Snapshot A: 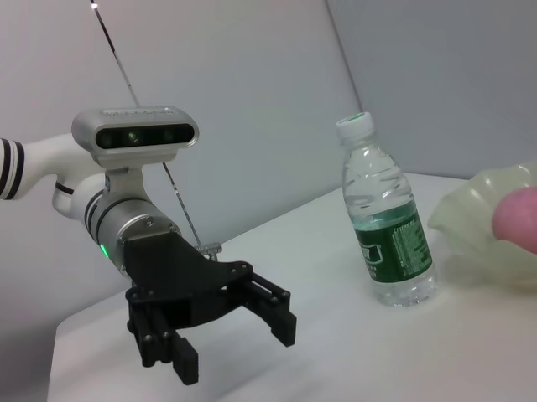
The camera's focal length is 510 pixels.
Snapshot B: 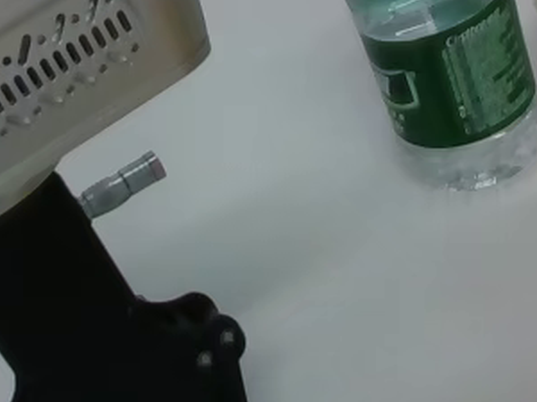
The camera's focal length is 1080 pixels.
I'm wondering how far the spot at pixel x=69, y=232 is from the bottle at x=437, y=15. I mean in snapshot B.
approx. 17.6cm
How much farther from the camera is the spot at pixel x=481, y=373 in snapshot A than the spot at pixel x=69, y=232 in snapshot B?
6.2cm
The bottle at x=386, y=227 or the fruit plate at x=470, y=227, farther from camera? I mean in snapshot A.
the fruit plate
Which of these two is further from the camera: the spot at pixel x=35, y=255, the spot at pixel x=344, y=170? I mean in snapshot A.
the spot at pixel x=35, y=255
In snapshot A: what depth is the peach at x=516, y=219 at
approx. 45.0cm
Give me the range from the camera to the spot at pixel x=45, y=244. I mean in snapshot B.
approx. 28.8cm
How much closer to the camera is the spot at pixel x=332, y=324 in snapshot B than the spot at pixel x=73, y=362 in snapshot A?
18.4cm
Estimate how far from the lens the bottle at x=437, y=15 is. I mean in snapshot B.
approx. 40.2cm
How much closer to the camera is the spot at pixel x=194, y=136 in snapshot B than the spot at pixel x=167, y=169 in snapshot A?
27.3cm
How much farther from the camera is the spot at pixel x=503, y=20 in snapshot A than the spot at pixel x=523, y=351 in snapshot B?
17.1cm
